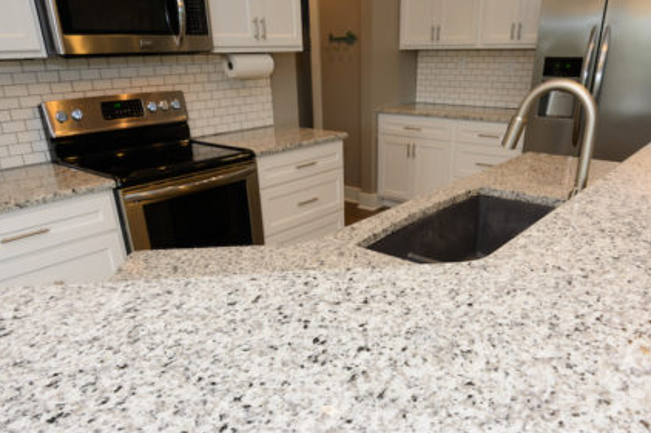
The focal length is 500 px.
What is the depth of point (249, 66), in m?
3.029
